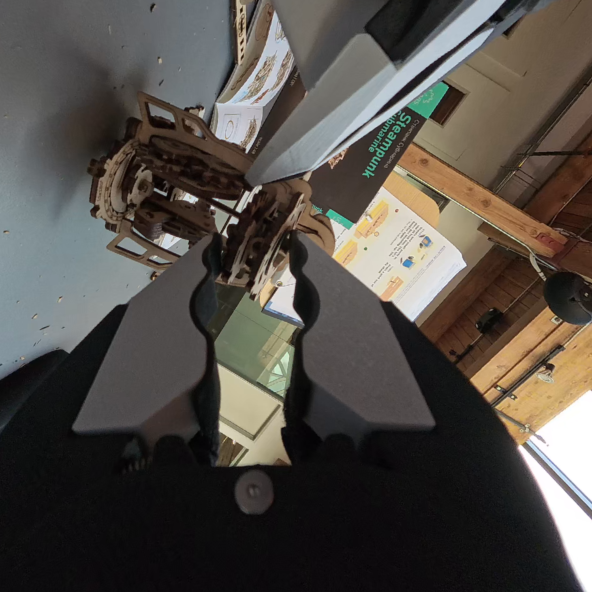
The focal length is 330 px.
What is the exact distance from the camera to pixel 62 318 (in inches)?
7.80

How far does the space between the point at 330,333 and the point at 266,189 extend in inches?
2.96

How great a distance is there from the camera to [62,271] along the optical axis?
6.51 inches

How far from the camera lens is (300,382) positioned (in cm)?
7.8

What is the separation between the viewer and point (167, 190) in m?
0.150

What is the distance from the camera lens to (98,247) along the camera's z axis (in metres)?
0.188

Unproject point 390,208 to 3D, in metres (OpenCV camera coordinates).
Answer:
(0.164, -0.161, 0.596)

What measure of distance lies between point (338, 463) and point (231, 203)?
17.16 inches

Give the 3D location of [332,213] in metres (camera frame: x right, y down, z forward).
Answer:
(0.045, -0.112, 0.429)

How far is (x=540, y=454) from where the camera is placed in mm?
3679

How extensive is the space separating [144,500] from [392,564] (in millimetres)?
36

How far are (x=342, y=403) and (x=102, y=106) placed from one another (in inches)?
5.66

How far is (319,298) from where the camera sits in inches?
3.83

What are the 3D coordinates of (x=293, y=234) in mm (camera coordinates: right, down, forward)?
(-2, -26, 130)

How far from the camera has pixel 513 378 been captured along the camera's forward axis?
11.227ft

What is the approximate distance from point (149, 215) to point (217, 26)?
0.117 meters

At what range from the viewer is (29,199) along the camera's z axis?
114mm
